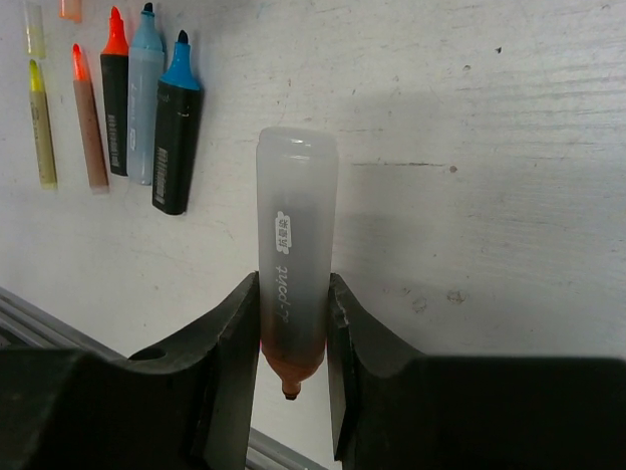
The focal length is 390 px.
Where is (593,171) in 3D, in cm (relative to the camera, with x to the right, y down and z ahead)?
(8.6, -1.9, 11.9)

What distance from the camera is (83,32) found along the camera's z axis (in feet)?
0.913

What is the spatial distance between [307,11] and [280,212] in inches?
4.12

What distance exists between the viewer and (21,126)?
36.7 centimetres

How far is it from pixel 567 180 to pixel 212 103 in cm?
17.0

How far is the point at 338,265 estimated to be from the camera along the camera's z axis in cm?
18.0

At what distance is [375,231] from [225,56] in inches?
4.74

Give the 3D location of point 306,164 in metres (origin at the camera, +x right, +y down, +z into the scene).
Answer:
(-0.002, -0.020, 0.111)

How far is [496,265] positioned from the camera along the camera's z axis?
140 mm

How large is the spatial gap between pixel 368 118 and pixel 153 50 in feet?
0.457

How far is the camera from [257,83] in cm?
19.2

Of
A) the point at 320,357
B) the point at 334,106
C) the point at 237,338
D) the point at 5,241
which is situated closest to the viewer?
the point at 237,338

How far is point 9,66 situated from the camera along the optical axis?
362mm

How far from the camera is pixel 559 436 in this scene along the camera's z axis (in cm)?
3.1

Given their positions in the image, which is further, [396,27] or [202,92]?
[202,92]

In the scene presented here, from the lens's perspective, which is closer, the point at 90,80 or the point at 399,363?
the point at 399,363

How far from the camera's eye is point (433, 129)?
14.6 centimetres

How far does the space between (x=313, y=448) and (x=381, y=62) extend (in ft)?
0.623

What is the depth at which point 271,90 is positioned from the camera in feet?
0.615

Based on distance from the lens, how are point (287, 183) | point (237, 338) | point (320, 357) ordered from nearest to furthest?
point (237, 338), point (287, 183), point (320, 357)

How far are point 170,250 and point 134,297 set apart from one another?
0.065 m

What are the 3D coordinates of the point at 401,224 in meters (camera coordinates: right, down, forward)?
(0.036, -0.004, 0.159)

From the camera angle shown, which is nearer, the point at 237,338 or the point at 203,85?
the point at 237,338
